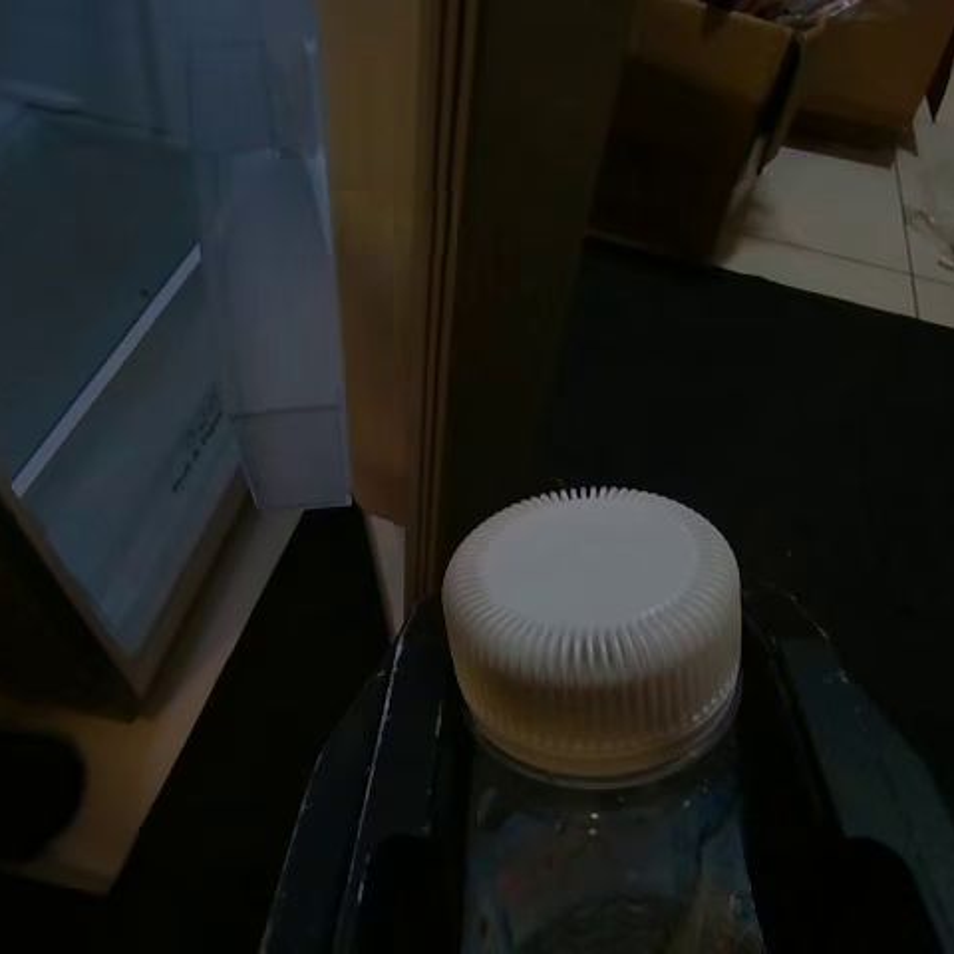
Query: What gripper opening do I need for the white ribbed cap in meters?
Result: Roughly 0.026 metres
